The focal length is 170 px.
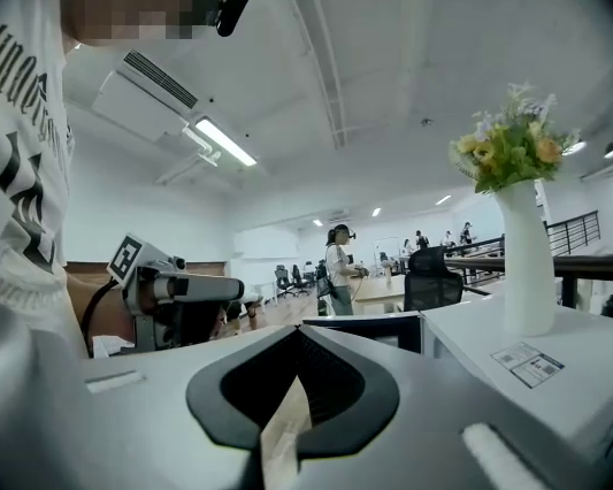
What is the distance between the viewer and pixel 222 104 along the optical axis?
74.01 inches

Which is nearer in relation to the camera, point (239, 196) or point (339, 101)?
point (339, 101)

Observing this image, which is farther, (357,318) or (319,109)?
(319,109)

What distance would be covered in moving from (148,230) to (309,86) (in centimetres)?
318.2

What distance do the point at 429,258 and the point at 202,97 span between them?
3.022 meters

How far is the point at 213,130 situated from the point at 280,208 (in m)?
2.191

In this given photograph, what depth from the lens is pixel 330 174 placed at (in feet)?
11.217

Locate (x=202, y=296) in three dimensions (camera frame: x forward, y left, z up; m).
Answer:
(0.173, 0.116, -0.058)

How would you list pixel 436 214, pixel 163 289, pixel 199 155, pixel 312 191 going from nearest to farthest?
1. pixel 163 289
2. pixel 199 155
3. pixel 312 191
4. pixel 436 214

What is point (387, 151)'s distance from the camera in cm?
300.7

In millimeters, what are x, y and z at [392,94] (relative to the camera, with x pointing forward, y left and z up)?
(2058, -1375, 2352)

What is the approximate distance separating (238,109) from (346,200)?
2.495 metres

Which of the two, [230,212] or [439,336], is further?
[230,212]

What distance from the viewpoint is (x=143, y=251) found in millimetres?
161

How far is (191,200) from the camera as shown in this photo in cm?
305.6

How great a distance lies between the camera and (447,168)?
2.645m

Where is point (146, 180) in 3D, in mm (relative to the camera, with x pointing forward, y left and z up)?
(2136, 2631, 1070)

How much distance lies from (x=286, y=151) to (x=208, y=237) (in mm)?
2466

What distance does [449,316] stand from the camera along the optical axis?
1.044ft

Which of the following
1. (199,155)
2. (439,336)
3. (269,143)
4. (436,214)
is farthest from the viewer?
(436,214)

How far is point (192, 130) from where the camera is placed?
1.749m

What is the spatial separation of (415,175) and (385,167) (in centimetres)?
60.1

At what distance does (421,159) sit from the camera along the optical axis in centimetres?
280.1
